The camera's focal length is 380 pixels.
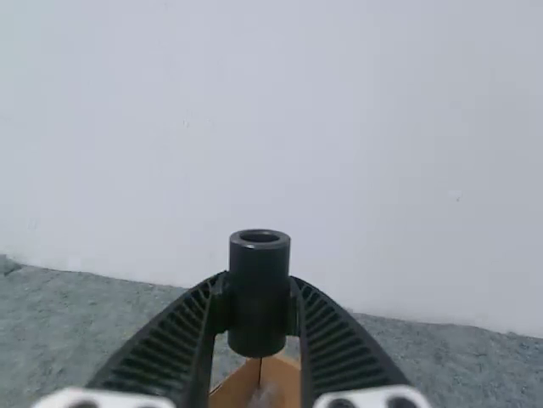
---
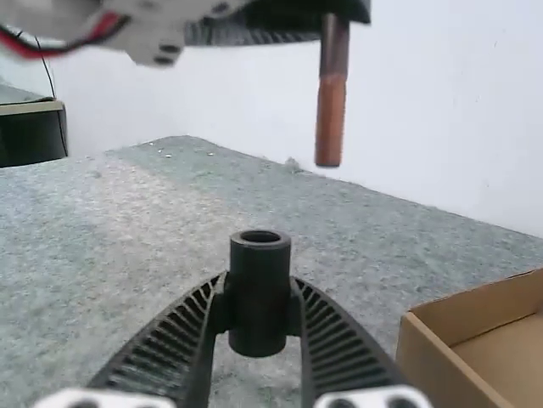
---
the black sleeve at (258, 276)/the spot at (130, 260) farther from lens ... the spot at (130, 260)
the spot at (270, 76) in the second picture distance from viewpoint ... 23.8 in
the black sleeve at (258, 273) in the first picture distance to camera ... 4.4 in
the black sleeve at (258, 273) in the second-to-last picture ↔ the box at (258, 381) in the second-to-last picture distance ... 8.8 in
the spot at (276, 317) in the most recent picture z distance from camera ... 4.7 in
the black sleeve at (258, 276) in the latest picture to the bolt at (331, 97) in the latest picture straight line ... 2.5 in
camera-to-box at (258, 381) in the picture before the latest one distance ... 11.8 in
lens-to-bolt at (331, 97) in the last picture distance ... 5.0 in
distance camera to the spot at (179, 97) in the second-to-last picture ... 15.7 in
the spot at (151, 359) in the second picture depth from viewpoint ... 3.4 in
